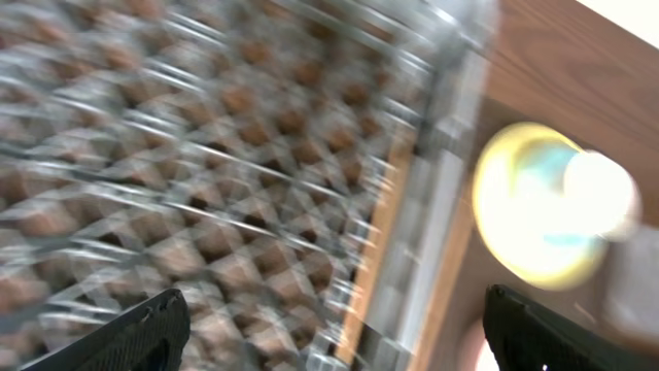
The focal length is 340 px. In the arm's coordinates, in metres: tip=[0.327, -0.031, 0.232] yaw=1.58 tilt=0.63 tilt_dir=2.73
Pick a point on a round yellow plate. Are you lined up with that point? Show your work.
Round yellow plate: pixel (554, 266)
Spot straight below the gripper: (260, 246)
Offset right in the picture ≈ 0.355 m
Offset up in the picture ≈ -0.027 m
Picture right, in the arm's axes = (cos(yaw), sin(yaw)) = (cos(1.58), sin(1.58)) = (-0.009, 1.000)
Picture up, in the arm's axes = (-sin(yaw), cos(yaw)) = (-1.000, -0.009)
Move = offset right × picture right + offset up × picture up = 0.355 × (-0.009, 1.000) + (-0.027) × (-1.000, -0.009) = (0.024, 0.355) m
New position = tip + move = (0.327, -0.031) + (0.024, 0.355) = (0.351, 0.324) m
Distance to move = √(0.024² + 0.355²) = 0.356 m
Lined up (within 0.02 m)? 0.356 ≥ 0.02, so no
